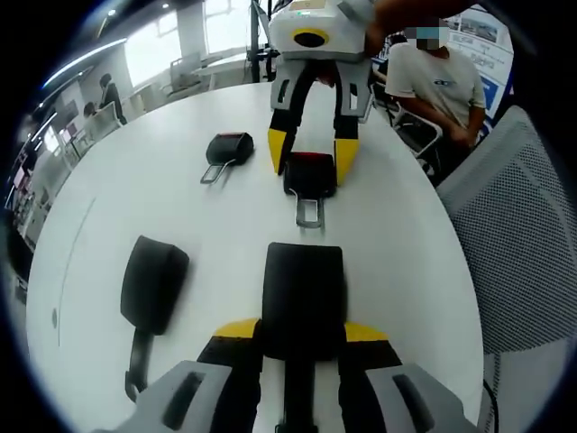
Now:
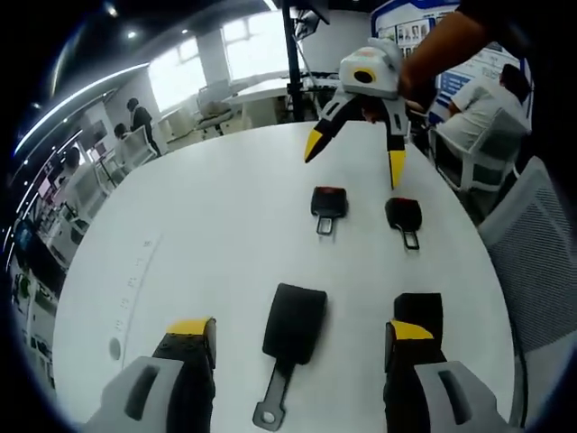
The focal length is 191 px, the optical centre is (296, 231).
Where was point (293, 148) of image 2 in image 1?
[225, 105]
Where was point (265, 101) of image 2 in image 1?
[233, 72]
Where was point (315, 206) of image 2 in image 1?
[210, 153]
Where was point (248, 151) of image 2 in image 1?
[184, 113]
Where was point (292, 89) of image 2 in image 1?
[252, 56]
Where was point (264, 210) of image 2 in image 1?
[169, 165]
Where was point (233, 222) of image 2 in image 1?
[142, 180]
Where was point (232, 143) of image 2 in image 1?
[174, 108]
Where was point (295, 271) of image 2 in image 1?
[172, 224]
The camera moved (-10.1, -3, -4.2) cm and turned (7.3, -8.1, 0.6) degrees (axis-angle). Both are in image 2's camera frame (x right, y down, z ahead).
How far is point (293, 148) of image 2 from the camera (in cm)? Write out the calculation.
In image 1: (225, 105)
Lens distortion: too large to triangulate
Depth ≈ 42.6 cm
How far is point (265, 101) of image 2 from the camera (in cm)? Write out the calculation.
In image 1: (233, 72)
Lens distortion: too large to triangulate
Depth ≈ 162.7 cm
